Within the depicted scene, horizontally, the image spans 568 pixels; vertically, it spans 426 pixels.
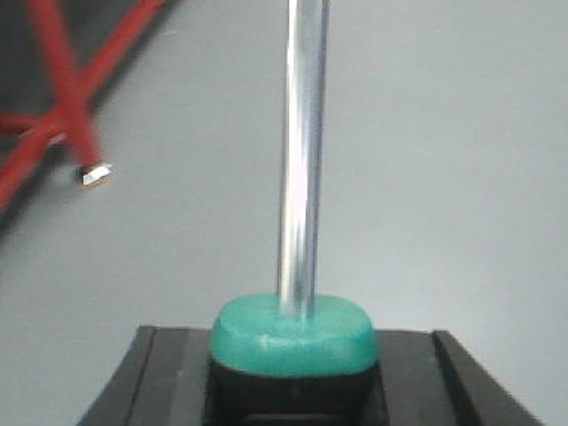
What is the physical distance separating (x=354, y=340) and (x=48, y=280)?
1548 mm

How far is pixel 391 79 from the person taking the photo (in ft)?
6.628

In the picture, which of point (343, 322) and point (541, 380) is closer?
point (343, 322)

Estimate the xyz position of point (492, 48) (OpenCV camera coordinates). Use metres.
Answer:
(0.599, -0.474, 2.107)

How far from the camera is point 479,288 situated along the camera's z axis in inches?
59.28

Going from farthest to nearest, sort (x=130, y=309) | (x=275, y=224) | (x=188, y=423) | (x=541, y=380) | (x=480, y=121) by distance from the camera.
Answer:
(x=480, y=121), (x=275, y=224), (x=130, y=309), (x=541, y=380), (x=188, y=423)

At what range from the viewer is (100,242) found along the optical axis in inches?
64.52

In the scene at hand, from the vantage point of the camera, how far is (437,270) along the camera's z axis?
1541mm

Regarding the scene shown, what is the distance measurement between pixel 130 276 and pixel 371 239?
20.50 inches

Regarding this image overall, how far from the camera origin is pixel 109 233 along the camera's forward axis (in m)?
1.656

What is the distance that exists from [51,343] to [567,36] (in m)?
1.635

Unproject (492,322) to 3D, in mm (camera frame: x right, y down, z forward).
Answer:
(405, 213, 1444)

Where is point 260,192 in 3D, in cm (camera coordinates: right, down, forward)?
(-5.6, -4.7, 172.6)

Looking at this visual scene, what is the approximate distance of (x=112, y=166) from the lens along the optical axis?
1.815 m

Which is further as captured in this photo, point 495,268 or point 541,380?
point 495,268

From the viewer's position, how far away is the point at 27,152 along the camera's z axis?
1636mm

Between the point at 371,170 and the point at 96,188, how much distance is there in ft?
2.150

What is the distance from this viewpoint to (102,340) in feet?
4.782

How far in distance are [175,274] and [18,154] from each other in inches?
17.27

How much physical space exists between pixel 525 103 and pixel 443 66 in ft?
0.853

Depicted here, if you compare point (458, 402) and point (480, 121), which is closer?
point (458, 402)

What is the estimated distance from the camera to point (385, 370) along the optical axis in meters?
0.109

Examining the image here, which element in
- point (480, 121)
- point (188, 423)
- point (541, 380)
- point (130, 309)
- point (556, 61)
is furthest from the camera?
point (556, 61)
